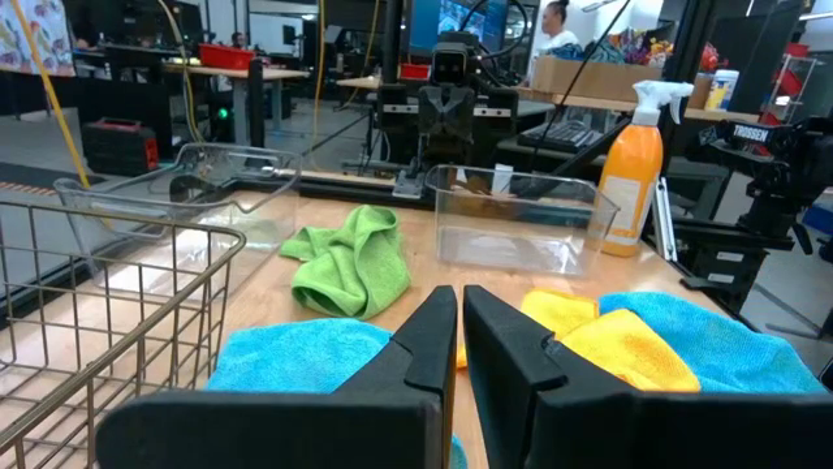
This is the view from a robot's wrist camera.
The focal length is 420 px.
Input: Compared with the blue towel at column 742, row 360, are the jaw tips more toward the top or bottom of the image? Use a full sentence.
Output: The jaw tips are closer to the top edge than the blue towel at column 742, row 360.
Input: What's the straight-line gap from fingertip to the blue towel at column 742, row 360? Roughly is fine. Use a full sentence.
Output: The gap from the gripper tips to the blue towel at column 742, row 360 is around 38 cm.
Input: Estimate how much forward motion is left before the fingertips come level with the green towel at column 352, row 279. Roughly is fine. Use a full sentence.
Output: The along-axis distance from the fingertips to the green towel at column 352, row 279 works out to 31 cm.
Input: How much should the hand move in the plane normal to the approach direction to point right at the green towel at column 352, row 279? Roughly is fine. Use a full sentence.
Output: The alignment correction needed for the green towel at column 352, row 279 in the gripper's frame is 8 cm left and 14 cm down.
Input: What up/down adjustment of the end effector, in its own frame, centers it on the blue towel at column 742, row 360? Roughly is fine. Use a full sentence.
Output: For the arm to point straight at the blue towel at column 742, row 360, its up/down shift in the gripper's own frame is 17 cm down.
